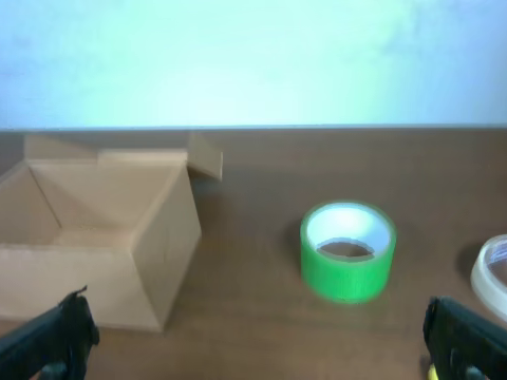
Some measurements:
Prompt: Keeping the box at <82, 221> where it is, which way must the green tape roll be moved to reach it, right or left?
Response: left

Prompt: What vertical direction in the picture is the green tape roll from the box at <82, 221>, up or down?
Response: down

Prompt: Does a 40cm forward stroke of the gripper leave the fingertips short of the green tape roll? (yes/no)
Response: no

